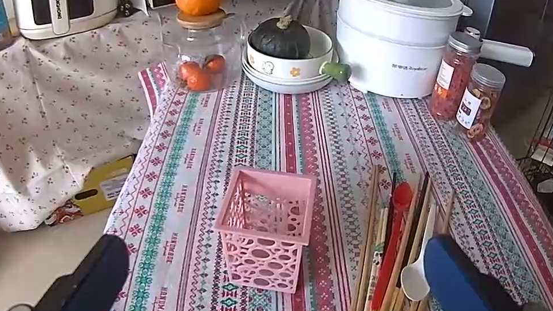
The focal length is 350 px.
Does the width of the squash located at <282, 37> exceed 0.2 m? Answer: no
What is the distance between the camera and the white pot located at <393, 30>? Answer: The camera is 0.516 m from the white pot located at <393, 30>.
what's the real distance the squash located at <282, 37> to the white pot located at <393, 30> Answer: About 0.182 m.
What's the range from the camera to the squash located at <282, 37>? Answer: Approximately 0.568 m.
